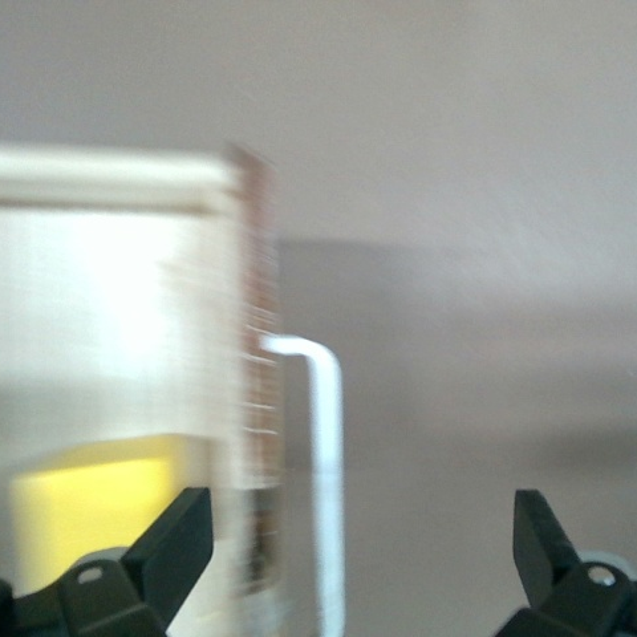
Input: How far is the white handle at 325,372 from the end effector fingertips? Report lengths in meters.
Output: Close to 0.243 m.
